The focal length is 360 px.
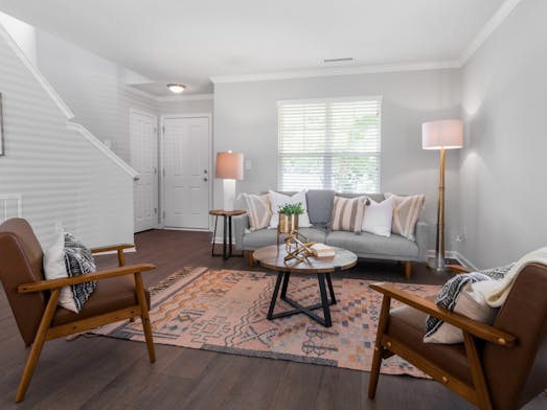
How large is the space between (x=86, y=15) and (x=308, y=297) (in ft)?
10.9

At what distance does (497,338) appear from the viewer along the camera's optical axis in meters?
1.12

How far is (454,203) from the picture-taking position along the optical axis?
14.9 feet

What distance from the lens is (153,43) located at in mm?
4025

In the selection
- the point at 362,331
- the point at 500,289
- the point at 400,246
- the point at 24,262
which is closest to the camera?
the point at 500,289

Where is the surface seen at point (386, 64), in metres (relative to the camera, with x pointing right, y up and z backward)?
(1.46, 1.82, -4.59)

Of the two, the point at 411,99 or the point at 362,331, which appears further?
the point at 411,99

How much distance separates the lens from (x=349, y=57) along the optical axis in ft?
14.3

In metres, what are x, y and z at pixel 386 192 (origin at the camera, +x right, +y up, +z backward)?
(1.47, 0.16, -4.61)

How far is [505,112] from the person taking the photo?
3062 mm

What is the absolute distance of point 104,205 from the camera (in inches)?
181

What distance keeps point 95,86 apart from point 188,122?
1632mm

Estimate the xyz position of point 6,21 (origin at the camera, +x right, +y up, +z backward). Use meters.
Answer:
(-3.31, 2.28, -4.42)

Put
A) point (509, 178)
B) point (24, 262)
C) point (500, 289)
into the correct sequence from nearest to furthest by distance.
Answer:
point (500, 289), point (24, 262), point (509, 178)

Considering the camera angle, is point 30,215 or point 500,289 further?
point 30,215

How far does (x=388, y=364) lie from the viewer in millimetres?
2021

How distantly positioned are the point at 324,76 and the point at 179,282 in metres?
3.31

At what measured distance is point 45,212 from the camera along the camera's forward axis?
13.0 ft

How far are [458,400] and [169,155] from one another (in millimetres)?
5987

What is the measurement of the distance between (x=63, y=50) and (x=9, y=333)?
13.7 feet

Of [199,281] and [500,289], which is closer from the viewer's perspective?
[500,289]

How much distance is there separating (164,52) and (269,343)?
3648 millimetres

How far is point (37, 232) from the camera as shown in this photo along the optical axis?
3.88 metres
